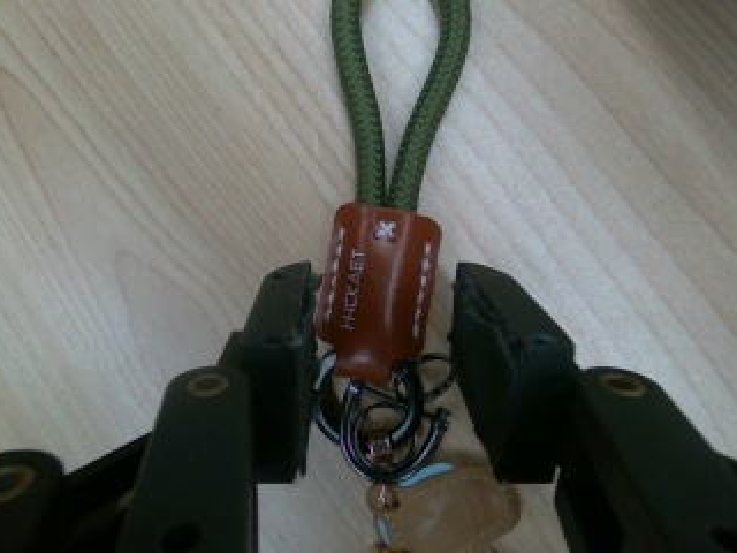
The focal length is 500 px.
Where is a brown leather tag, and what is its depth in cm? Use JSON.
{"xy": [454, 512], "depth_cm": 11.7}
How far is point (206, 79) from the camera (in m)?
0.12
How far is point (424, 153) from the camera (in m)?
0.12
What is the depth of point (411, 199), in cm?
10.4
